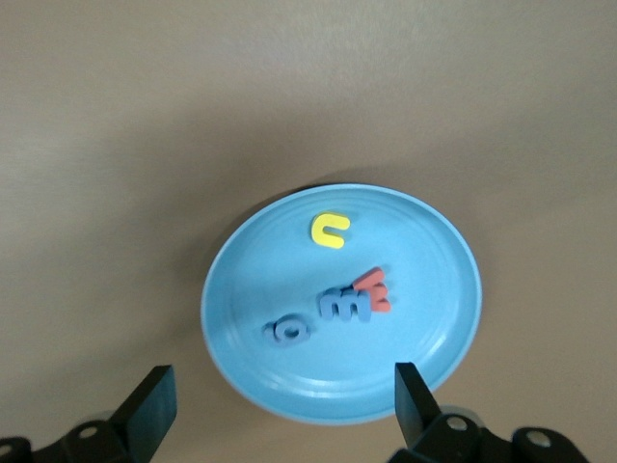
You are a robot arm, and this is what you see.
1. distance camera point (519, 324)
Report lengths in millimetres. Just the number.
302
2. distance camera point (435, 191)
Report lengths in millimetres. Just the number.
259
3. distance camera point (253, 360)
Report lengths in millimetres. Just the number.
291
